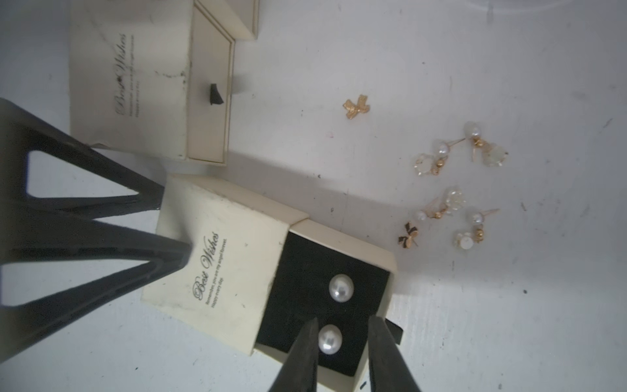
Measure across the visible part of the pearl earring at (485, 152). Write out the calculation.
Actual size ≈ 2.8 cm
Endpoints: (464, 132), (499, 165)
Apparent size = sqrt((499 - 464)^2 + (165 - 132)^2) = 48 px
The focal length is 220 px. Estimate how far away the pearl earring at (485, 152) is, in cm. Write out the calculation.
Depth = focal length * actual size / apparent size = 220 * 2.8 / 48 = 12.8 cm
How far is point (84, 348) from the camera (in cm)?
18.6
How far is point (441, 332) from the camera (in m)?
0.143
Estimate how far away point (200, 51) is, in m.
0.126
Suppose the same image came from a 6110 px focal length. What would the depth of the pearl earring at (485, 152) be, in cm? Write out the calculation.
Depth = focal length * actual size / apparent size = 6110 * 2.8 / 48 = 356.4 cm
